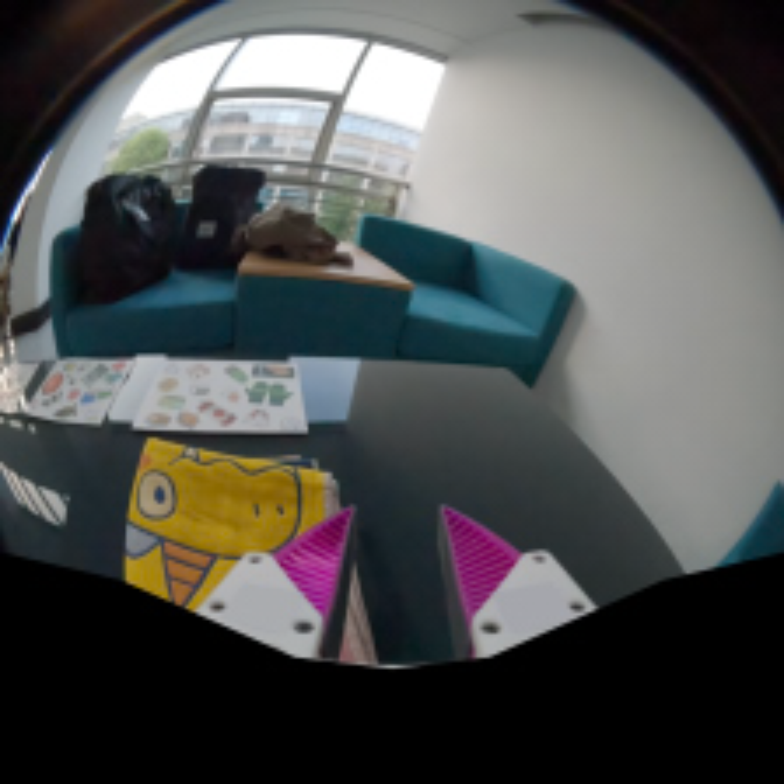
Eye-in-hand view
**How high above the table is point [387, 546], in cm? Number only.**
0

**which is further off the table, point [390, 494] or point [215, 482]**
point [215, 482]

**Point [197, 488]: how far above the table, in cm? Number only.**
3

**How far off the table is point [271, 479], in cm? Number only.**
3

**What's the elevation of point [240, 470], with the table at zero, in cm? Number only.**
3

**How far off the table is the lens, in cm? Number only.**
23

